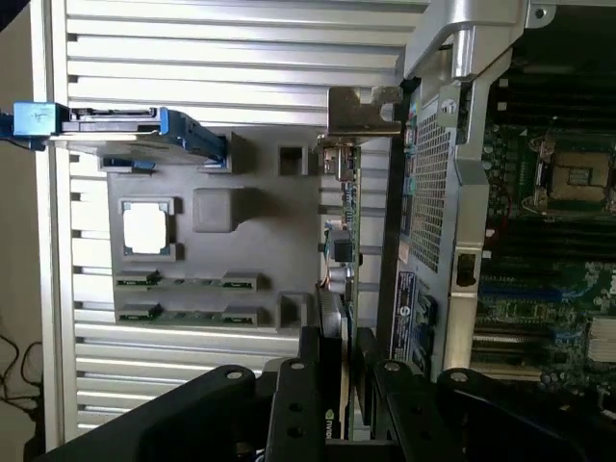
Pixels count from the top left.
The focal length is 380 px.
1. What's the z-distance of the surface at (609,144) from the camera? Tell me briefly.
Roughly 0.351 m.
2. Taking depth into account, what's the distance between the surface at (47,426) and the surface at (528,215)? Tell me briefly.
I'd say 0.573 m.
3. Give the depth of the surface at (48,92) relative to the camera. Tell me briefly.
It's 0.389 m away.
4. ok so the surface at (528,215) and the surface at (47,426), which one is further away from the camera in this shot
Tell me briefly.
The surface at (47,426) is deeper.
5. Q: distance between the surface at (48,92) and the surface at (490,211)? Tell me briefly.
It's about 0.463 m.
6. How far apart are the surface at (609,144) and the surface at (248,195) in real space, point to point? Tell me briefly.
roughly 0.342 m
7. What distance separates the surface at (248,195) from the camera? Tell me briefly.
About 0.358 m from the camera.
